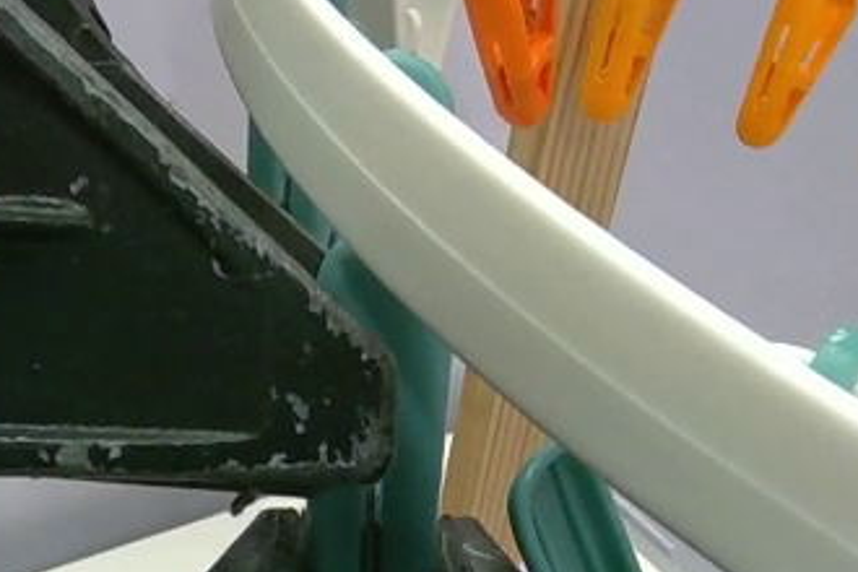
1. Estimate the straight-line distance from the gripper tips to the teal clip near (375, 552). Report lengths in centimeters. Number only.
3.8
